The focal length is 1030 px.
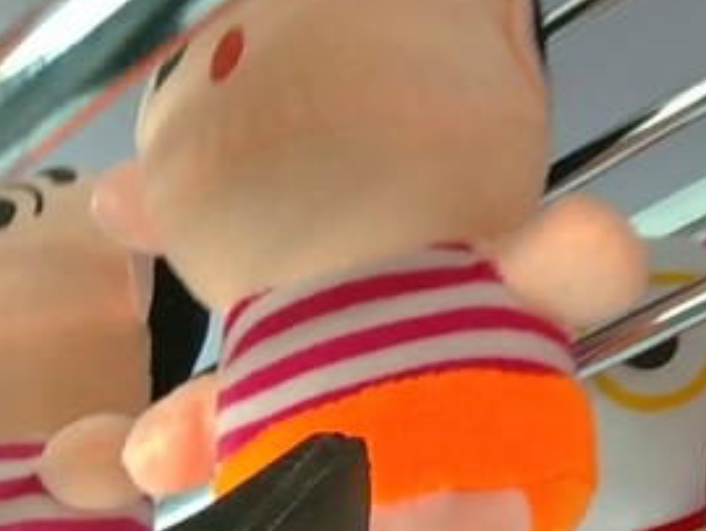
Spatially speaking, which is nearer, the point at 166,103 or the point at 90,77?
the point at 90,77

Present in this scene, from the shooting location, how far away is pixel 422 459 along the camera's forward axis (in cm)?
19.0

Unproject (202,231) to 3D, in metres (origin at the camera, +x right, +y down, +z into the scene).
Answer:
(-0.032, -0.007, 0.233)

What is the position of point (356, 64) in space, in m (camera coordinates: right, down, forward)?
(0.001, -0.041, 0.218)

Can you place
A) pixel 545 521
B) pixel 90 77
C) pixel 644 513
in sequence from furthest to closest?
pixel 644 513 → pixel 545 521 → pixel 90 77

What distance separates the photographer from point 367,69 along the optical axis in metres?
0.22

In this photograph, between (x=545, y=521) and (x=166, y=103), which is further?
(x=166, y=103)

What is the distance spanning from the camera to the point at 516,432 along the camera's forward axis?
0.631 ft

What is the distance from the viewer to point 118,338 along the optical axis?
0.30 m

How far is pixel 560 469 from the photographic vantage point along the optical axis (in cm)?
19.5

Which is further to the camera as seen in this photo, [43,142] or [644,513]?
[644,513]

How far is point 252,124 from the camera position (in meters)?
0.22

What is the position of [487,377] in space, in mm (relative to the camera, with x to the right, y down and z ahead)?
(26, 22, 197)

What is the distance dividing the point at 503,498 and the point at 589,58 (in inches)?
11.15

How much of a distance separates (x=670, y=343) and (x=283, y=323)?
15.0 centimetres

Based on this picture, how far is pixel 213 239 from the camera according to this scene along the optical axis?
23.2 centimetres

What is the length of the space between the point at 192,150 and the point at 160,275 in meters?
0.09

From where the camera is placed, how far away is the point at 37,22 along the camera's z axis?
95mm

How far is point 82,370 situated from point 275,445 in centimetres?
10.9

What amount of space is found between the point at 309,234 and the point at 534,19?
79 mm

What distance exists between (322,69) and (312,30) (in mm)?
10

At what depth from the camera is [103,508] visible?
278mm

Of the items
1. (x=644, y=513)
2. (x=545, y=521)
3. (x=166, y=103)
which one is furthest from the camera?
(x=644, y=513)
